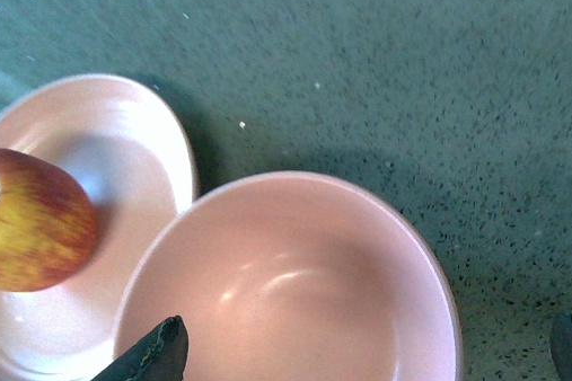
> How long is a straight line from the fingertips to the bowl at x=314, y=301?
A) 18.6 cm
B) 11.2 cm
B
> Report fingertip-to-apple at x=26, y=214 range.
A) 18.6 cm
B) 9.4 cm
A
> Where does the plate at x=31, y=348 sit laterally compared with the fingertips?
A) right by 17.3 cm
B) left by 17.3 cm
B
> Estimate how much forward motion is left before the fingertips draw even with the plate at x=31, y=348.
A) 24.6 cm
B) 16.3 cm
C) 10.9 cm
C
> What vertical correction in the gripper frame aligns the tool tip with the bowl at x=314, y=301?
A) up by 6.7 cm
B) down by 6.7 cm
B
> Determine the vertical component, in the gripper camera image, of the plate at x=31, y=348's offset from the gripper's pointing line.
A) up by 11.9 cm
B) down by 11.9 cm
B
